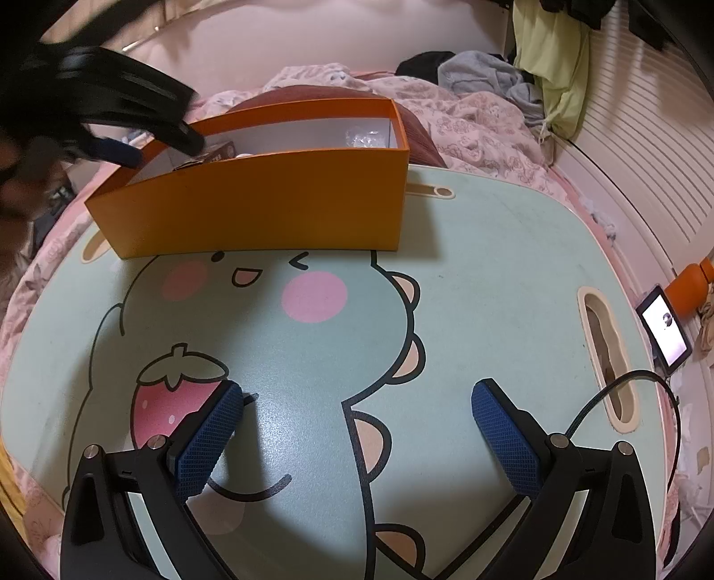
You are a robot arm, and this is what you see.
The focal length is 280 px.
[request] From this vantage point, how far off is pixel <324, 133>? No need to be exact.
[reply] About 208 millimetres
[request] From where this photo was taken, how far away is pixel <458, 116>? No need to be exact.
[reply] About 555 millimetres
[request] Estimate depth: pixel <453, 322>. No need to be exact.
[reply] About 134 millimetres
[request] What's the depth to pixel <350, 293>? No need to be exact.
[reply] About 147 millimetres
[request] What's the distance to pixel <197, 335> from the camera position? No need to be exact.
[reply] About 132 millimetres
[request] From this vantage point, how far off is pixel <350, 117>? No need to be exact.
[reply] About 196 millimetres
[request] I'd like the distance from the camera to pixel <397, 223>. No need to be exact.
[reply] About 149 millimetres
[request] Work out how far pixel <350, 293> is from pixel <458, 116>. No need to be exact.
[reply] About 683 millimetres
